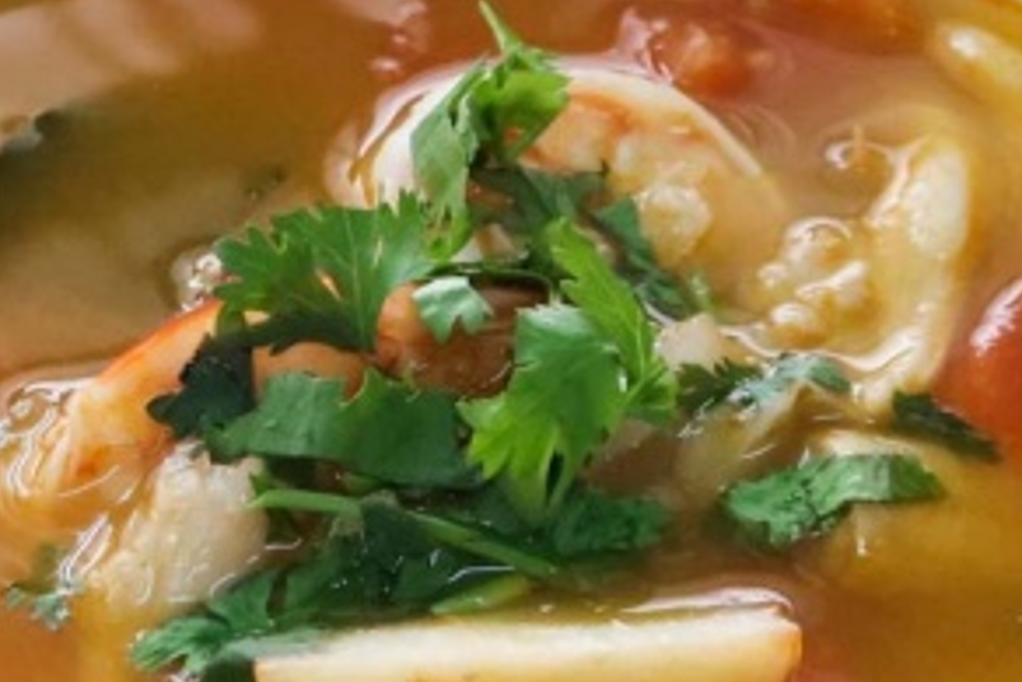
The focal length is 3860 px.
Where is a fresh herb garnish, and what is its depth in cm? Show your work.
Position in the image: (491, 449)
Edge pixels: (134, 652), (694, 288)
Apparent size = √((694 - 134)² + (652 - 288)²) = 668 px
Actual size ≈ 5.2 cm
Depth = focal length · actual size / apparent size = 3860 · 5.2 / 668 = 30.0 cm
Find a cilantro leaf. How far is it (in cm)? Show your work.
Position in the image: (351, 431)
Edge pixels: (211, 428), (460, 442)
Apparent size = √((460 - 211)² + (442 - 428)²) = 249 px
Actual size ≈ 1.9 cm
Depth = focal length · actual size / apparent size = 3860 · 1.9 / 249 = 29.5 cm
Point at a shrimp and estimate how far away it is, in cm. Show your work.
Position in the image: (614, 148)
Edge pixels: (341, 145), (778, 194)
Apparent size = √((778 - 341)² + (194 - 145)²) = 440 px
Actual size ≈ 3.8 cm
Depth = focal length · actual size / apparent size = 3860 · 3.8 / 440 = 33.3 cm
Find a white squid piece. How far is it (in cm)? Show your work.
Position in the image: (880, 267)
Edge pixels: (831, 354), (957, 131)
Apparent size = √((957 - 831)² + (354 - 131)²) = 256 px
Actual size ≈ 2.2 cm
Depth = focal length · actual size / apparent size = 3860 · 2.2 / 256 = 33.2 cm
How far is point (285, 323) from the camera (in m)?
0.310
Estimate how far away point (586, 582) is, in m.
0.303
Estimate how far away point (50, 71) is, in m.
0.360
